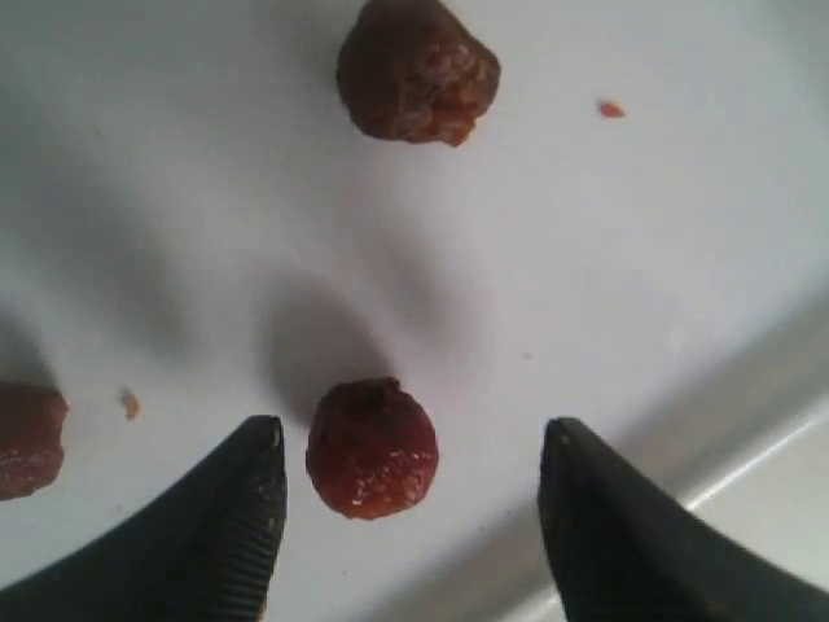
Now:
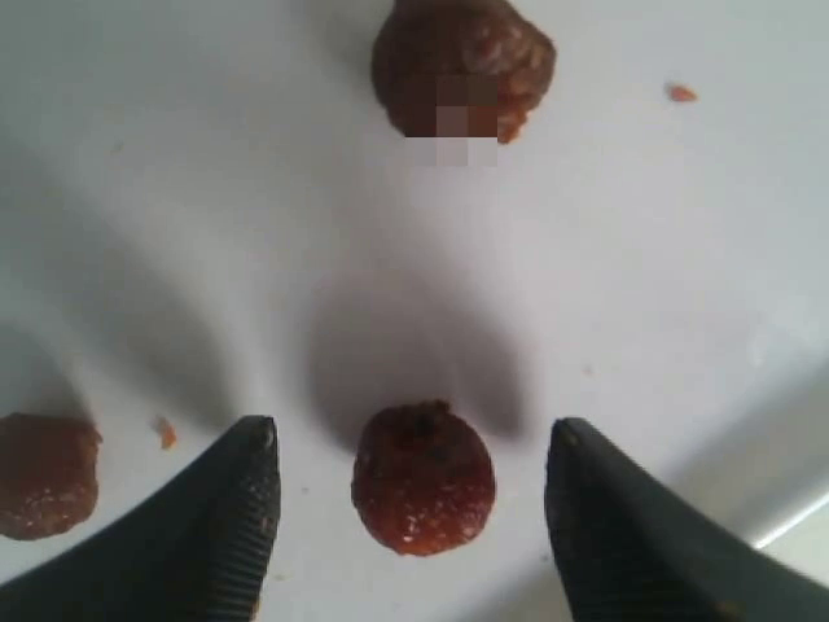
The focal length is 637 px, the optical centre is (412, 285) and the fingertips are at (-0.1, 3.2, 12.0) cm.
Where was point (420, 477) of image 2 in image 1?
[370, 447]
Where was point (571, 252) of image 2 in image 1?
[513, 245]
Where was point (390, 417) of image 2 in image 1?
[344, 393]
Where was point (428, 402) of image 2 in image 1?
[379, 379]
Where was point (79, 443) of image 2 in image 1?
[47, 410]
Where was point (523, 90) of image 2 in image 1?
[471, 99]
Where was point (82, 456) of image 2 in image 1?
[49, 422]
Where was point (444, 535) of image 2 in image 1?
[390, 499]
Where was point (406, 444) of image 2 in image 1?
[358, 417]
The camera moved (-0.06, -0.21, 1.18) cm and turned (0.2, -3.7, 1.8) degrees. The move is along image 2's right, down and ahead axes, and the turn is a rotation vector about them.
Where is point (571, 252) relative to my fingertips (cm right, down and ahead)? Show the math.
Match in image 1: (513, 245)
Lens distortion: small, but the parallax is too slight for a reliable depth
Depth by eye ≈ 12.4 cm
Right of the camera = (x - centre x) * depth / focal length = (571 - 412) * 12.4 / 637 = 3.1 cm
Down from the camera = (y - centre y) * depth / focal length = (252 - 285) * 12.4 / 637 = -0.6 cm
Offset = (right, down, depth) - fingertips = (3.1, -0.6, 12.4) - (-0.1, 3.2, 12.0) = (3.2, -3.8, 0.4) cm
Would closing now pinch that exact spot? no
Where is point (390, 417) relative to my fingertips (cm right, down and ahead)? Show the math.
Match in image 1: (344, 393)
Lens distortion: small
Without the rotation = (344, 393) rotated by (-0.2, 3.7, -1.8) degrees = (389, 396)
Shift in y = 396 - 417 = -21 px
Pixels from centre = 396 - 285 = 111 px
Depth = (focal length * move down - pixels from centre * move ahead) / shift = (637 * (-0.21) - 111 * 1.18) / (-21) = (-133.77 - 130.98) / (-21) = -264.75 / (-21) = 12.6 cm
Right of the camera = (x - centre x) * depth / focal length = (390 - 412) * 12.6 / 637 = -0.4 cm
Down from the camera = (y - centre y) * depth / focal length = (417 - 285) * 12.6 / 637 = 2.6 cm
Offset = (right, down, depth) - fingertips = (-0.4, 2.6, 12.6) - (-0.1, 3.2, 12.0) = (-0.3, -0.6, 0.6) cm
Would closing now pinch that exact spot? maybe
